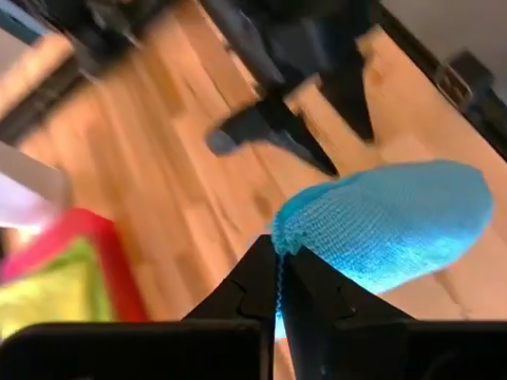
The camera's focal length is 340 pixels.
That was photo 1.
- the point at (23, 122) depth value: 672 mm.
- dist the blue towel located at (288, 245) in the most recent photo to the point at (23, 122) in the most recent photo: 758 mm.
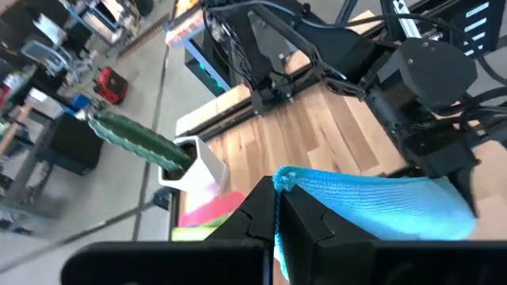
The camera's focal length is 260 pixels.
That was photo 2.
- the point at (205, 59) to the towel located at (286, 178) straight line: 1763 mm.
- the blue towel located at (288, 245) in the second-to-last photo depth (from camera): 95 mm.
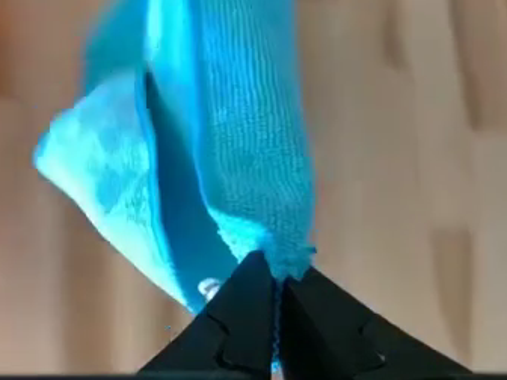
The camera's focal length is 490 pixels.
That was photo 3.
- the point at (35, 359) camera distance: 337 mm.
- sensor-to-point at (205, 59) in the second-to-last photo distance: 1726 mm.
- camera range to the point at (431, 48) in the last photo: 388 mm.
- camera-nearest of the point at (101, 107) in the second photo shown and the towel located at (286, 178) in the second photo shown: The towel located at (286, 178) in the second photo shown.
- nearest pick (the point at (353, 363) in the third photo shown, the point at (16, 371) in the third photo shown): The point at (353, 363) in the third photo shown.
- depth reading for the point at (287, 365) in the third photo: 90 mm.
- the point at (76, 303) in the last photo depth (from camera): 345 mm.
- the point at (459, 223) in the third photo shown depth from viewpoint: 361 mm.
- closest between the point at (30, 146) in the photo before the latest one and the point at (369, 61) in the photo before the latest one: The point at (369, 61) in the photo before the latest one.
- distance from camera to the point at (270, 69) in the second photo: 668 mm.
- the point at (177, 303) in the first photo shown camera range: 465 mm.
